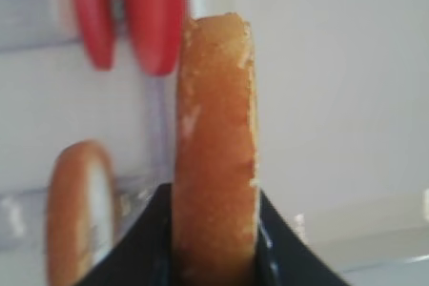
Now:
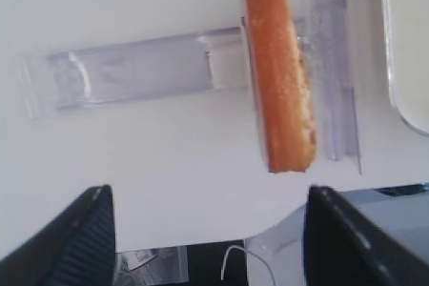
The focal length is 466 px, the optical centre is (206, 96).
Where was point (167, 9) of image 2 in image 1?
[19, 163]
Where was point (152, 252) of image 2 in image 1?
out of view
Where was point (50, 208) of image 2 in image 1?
out of view
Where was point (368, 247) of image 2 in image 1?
on the gripper
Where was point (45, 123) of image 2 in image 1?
out of view
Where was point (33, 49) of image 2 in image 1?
out of view
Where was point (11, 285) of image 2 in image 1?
on the gripper
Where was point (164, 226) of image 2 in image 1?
out of view
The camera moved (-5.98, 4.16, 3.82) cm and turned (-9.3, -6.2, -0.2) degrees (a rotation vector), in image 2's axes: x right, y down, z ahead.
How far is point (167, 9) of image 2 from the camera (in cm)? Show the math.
Same point in image 1: (19, 163)
Lens distortion: small
Without the rotation = (19, 163) rotated by (9.3, 6.2, 0.2) degrees = (77, 85)
Shift in x = 77 - 167 = -90 px
Pixels from centre = 77 - 206 = -129 px
Depth = (focal length * move right - pixels from centre * move ahead) / shift = (466 * (-5.98) - (-129) * 3.82) / (-90) = (-2786.68 - (-492.78)) / (-90) = -2293.9 / (-90) = 25.5 cm
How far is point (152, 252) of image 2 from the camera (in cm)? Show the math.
Same point in image 1: out of view, so can't triangulate
Estimated depth ~ 30.2 cm
